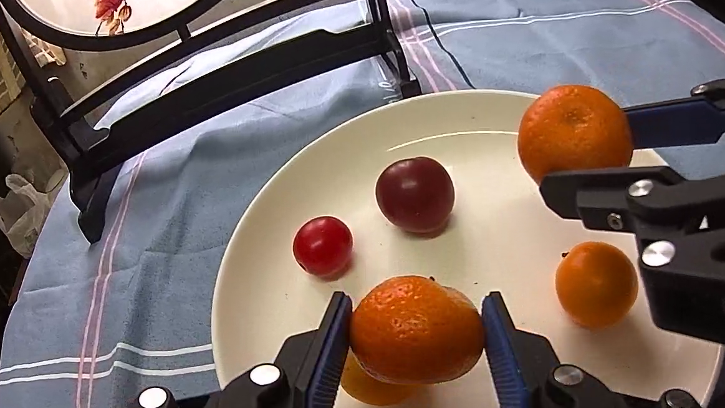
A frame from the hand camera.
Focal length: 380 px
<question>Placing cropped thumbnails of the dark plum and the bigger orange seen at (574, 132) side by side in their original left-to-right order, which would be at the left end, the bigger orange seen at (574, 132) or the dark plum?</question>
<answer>The dark plum.</answer>
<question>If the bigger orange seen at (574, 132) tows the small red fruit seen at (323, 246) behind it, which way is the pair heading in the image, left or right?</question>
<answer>Right.</answer>
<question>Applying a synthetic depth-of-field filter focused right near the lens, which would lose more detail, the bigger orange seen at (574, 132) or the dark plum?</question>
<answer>The dark plum.</answer>
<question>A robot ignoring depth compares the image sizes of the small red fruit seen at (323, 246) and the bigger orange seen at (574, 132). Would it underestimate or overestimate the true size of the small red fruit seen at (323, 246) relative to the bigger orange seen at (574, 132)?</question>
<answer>Underestimate.</answer>
